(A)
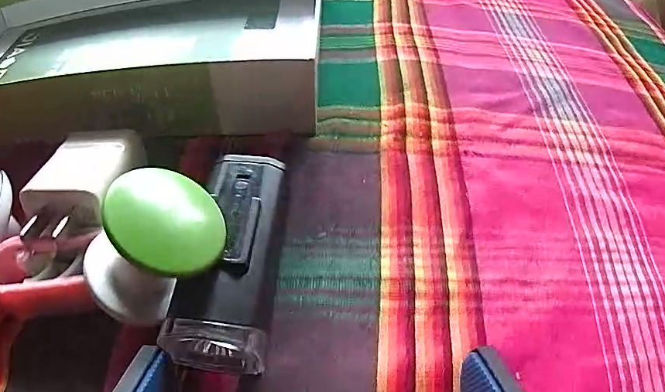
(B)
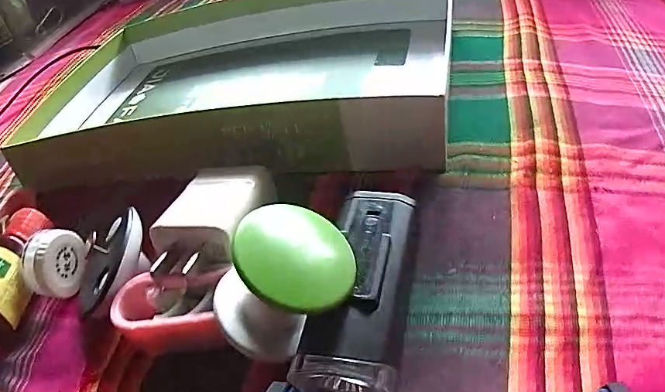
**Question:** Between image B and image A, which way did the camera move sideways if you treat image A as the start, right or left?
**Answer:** Left.

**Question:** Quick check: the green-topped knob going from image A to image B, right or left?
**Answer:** Right.

